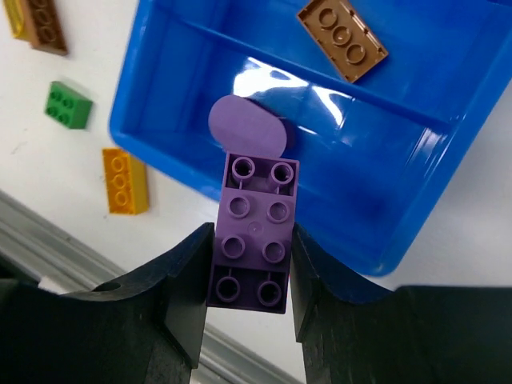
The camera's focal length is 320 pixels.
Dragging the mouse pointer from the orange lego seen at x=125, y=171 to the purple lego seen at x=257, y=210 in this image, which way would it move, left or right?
Right.
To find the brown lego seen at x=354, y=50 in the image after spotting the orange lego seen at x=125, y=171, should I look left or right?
Right.
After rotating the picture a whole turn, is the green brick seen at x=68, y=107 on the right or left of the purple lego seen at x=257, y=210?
Left.
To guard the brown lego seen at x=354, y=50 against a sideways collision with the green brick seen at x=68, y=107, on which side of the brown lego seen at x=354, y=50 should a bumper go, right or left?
Left.
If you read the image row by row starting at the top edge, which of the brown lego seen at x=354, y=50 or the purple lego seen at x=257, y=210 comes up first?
The brown lego.
